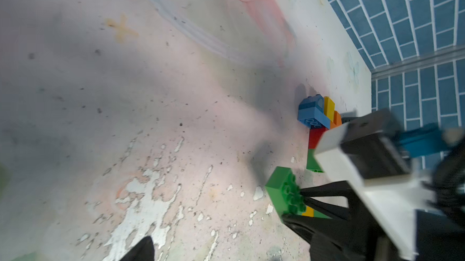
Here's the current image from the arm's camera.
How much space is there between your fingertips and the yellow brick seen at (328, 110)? That's about 33 centimeters.
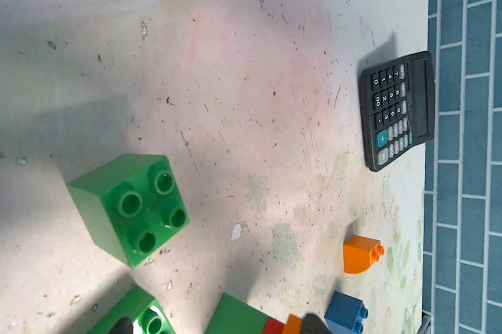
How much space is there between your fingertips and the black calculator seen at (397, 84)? That's about 38 centimeters.
